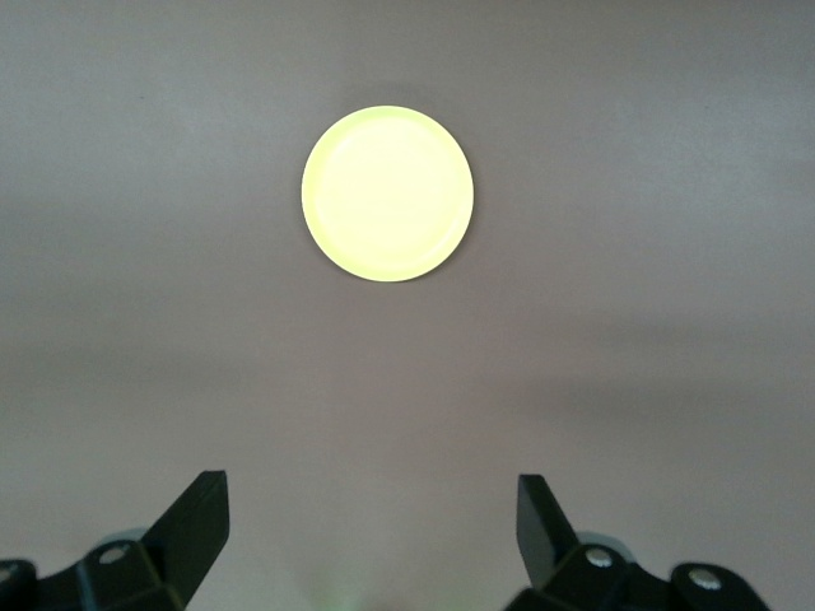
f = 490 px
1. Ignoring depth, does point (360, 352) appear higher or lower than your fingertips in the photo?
higher
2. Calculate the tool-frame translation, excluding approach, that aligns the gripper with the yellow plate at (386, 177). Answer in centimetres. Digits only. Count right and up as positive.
(-1.2, 15.7)
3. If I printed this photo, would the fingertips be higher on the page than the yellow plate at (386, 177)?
no
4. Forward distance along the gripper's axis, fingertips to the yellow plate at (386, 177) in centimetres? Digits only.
39.7
